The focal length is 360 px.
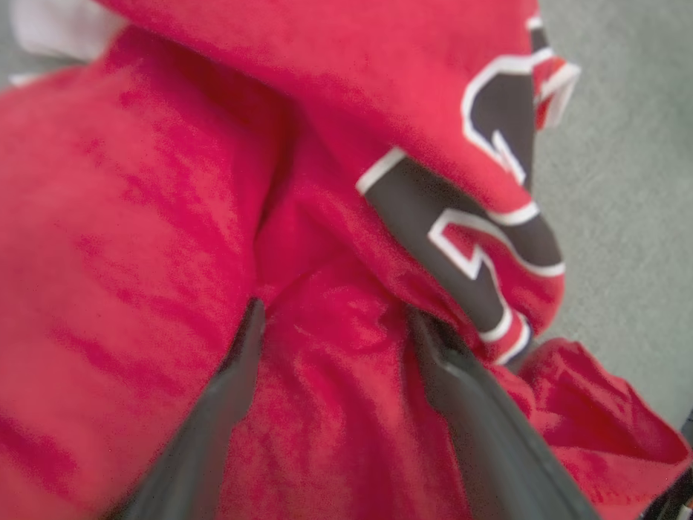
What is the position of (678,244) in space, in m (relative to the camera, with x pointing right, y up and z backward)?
(0.179, 0.009, -0.194)

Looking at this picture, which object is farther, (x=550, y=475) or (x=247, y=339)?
(x=247, y=339)

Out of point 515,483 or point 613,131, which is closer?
point 515,483

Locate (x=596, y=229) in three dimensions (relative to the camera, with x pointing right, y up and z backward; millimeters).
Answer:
(118, 14, -173)

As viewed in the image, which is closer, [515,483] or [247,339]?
[515,483]

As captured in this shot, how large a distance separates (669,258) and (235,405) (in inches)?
8.98

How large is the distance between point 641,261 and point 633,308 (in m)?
0.024

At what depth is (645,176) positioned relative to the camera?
0.190 meters

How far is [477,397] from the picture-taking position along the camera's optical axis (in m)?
0.069

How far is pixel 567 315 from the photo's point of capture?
0.160 m

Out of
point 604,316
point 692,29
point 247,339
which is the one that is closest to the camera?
point 247,339

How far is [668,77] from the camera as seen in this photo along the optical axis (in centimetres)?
20.6

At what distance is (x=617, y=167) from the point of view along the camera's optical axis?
0.598 feet

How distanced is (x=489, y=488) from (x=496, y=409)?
13 mm

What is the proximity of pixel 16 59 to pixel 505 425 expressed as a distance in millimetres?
175

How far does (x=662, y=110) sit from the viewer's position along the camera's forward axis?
20.1 cm

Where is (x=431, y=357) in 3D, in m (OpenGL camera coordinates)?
(0.019, -0.022, -0.082)

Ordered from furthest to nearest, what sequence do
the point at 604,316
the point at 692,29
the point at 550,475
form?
the point at 692,29, the point at 604,316, the point at 550,475

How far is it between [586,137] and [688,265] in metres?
0.097

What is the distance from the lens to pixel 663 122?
7.87 inches

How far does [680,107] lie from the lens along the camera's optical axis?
20.7cm

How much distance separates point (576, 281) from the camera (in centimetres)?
16.5

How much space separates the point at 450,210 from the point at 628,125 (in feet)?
0.566
